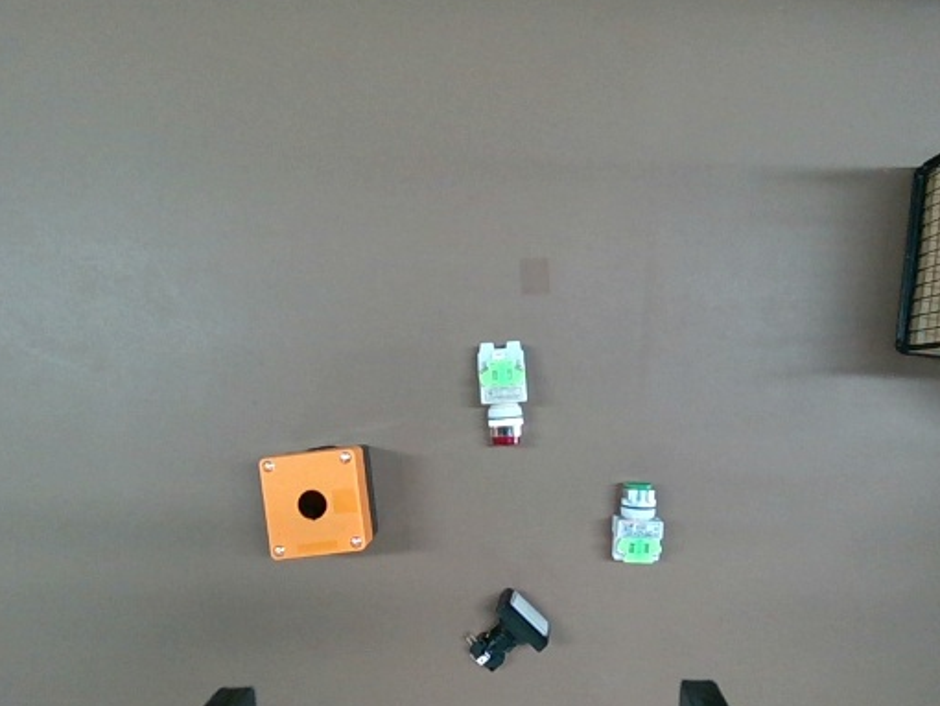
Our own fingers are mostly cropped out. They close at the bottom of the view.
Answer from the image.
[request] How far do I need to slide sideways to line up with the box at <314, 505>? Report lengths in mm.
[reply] 143 millimeters left.
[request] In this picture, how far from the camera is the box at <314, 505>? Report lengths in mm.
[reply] Roughly 535 millimeters.
